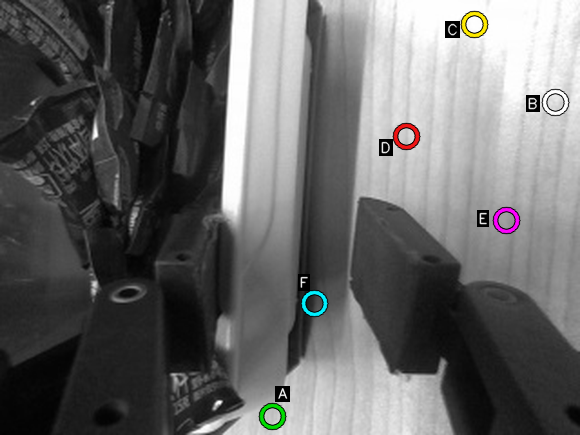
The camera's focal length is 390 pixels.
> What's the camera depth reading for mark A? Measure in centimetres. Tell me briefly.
About 17.6 cm.
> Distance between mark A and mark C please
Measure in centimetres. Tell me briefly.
Straight line: 16.7 cm.
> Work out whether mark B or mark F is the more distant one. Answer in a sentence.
Mark F is further away.
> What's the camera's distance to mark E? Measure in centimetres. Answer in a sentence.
I'd say 10.8 cm.
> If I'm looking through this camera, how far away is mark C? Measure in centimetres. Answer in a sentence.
I'd estimate 11.4 cm.
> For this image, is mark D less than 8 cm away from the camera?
No
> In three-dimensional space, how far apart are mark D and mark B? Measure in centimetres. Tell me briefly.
Just about 4.0 cm.
